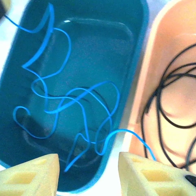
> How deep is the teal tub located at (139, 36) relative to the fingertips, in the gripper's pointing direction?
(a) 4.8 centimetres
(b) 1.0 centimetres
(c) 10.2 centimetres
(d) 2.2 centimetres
c
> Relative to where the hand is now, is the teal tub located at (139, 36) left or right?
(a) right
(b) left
a
